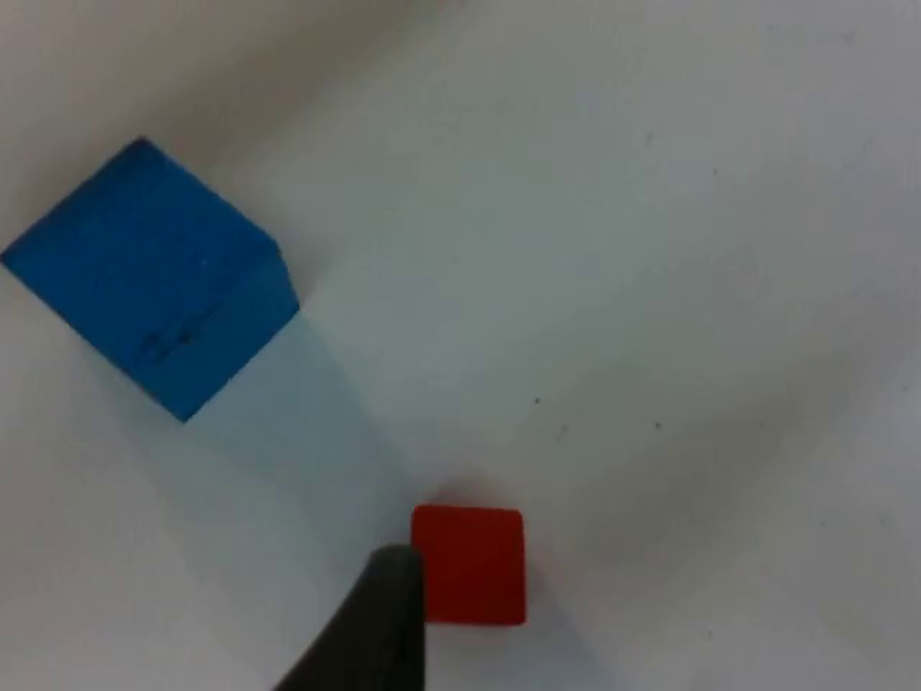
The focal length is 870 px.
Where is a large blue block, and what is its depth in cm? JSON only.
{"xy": [151, 272], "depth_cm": 20.5}
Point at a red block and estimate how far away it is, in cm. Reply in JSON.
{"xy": [469, 566], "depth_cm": 21.0}
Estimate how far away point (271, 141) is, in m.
0.278
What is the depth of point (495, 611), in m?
0.209
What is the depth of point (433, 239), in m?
0.271
